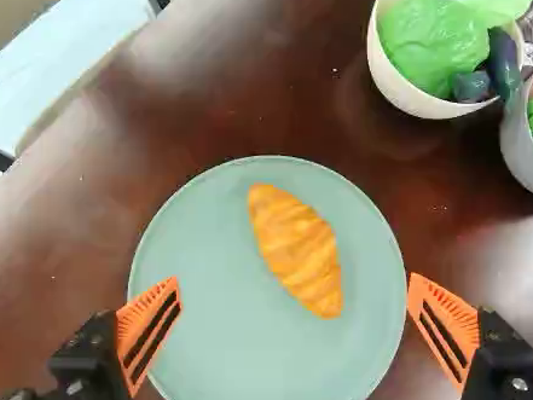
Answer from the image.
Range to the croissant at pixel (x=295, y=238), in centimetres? Somewhere near 25.5 centimetres.
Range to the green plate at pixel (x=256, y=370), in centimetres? Somewhere near 26.8 centimetres.
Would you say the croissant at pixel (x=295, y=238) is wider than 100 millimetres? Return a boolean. false
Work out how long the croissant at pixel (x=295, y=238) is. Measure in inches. around 5.2 inches
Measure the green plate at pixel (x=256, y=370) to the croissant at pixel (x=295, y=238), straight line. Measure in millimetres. 129 millimetres
